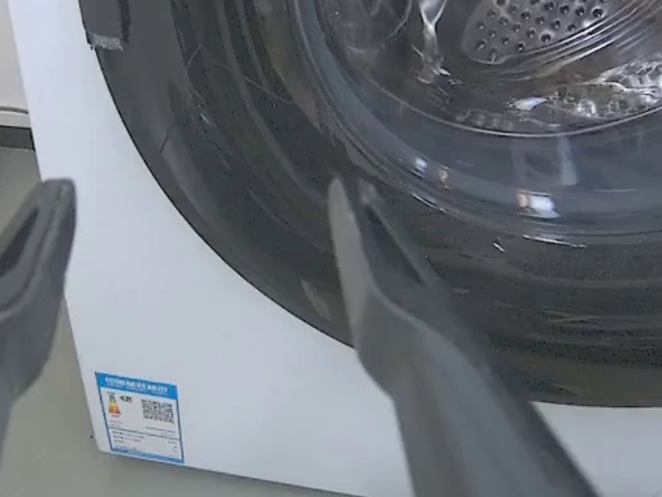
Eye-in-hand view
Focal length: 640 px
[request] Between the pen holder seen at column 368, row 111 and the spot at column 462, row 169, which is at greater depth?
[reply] pen holder not visible
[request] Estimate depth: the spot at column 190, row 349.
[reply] 47.0 centimetres
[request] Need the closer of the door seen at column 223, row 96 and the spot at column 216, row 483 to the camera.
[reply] the door seen at column 223, row 96
